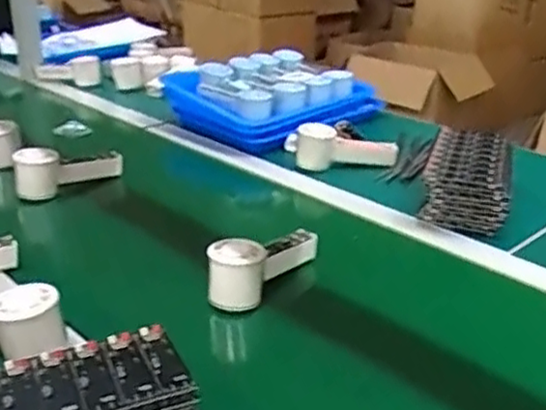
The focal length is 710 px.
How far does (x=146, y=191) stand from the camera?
43.46 inches

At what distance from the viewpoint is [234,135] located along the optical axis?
121.1 cm

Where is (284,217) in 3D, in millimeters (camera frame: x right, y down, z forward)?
(19, 20, 1154)

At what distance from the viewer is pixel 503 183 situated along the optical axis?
0.873m

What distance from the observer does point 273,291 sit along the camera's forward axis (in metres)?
0.771

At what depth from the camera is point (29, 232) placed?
106.6 centimetres

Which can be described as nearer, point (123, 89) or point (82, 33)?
point (123, 89)

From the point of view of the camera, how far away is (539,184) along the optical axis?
39.74 inches

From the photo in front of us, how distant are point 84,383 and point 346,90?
37.26 inches

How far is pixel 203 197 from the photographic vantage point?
1.114 meters

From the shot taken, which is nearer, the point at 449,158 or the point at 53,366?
the point at 53,366

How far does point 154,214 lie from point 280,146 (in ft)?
0.885

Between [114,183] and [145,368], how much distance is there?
61.5 cm

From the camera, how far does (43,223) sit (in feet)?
3.491

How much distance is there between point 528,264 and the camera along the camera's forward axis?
2.724 ft

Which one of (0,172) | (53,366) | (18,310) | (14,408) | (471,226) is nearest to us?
(14,408)

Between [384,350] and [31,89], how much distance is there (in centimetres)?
157.9

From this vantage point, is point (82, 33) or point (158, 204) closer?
point (158, 204)

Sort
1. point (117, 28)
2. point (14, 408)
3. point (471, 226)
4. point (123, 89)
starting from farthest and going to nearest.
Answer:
point (117, 28) → point (123, 89) → point (471, 226) → point (14, 408)

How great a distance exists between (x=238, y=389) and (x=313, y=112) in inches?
26.68

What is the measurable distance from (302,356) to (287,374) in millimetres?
24

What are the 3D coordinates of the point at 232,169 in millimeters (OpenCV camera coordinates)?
(-65, -57, 1138)

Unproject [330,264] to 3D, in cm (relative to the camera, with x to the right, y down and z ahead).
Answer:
(7.9, 8.2, 97.6)
